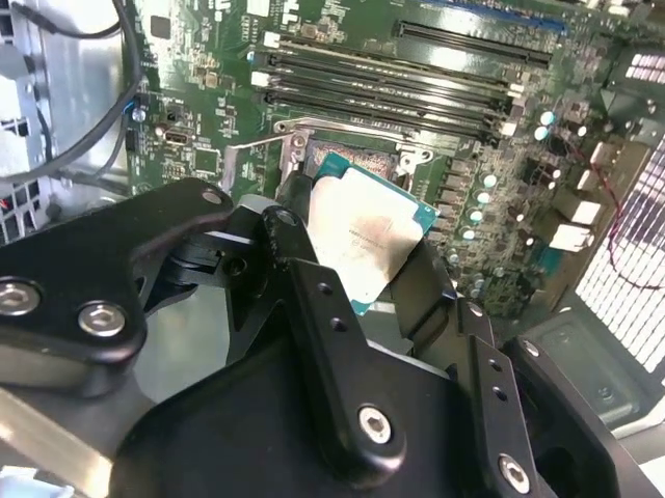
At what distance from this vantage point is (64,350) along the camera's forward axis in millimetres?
55

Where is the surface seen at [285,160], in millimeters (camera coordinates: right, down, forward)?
(-29, -55, 261)

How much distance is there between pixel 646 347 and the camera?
0.710ft

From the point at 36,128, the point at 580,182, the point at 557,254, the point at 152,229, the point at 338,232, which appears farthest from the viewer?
the point at 557,254

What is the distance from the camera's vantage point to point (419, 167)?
272 mm

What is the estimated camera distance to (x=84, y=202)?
298mm

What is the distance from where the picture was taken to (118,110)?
221 millimetres

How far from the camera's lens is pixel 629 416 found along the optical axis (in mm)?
199

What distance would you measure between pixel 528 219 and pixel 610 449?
23.0cm

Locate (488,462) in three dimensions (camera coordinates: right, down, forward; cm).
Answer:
(2.6, 3.5, 6.6)

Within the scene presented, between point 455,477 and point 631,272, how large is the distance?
224 mm

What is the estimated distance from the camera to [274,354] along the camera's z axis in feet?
0.25

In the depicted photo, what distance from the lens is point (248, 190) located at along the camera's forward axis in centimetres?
27.9

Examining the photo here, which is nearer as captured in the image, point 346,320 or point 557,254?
point 346,320

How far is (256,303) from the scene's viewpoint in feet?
0.33

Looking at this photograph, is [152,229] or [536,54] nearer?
[152,229]

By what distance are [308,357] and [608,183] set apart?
0.871 feet

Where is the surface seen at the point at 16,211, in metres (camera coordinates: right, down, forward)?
(-0.202, -0.023, 0.261)

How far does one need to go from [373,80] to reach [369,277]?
0.475 ft

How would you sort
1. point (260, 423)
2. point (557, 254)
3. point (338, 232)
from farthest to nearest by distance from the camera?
1. point (557, 254)
2. point (338, 232)
3. point (260, 423)

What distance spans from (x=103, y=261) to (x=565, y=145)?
0.882 feet

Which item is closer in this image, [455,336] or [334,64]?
[455,336]

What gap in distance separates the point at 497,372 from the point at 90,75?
0.28 meters
